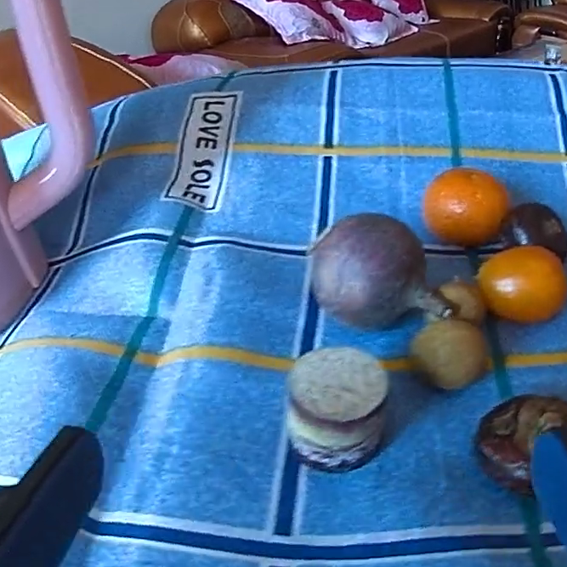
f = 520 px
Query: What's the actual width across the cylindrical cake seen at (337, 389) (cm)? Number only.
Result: 3.0
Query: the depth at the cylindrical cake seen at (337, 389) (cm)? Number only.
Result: 16.1
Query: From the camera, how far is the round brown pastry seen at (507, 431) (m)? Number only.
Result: 0.152
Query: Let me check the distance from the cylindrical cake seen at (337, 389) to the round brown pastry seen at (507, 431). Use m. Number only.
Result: 0.056
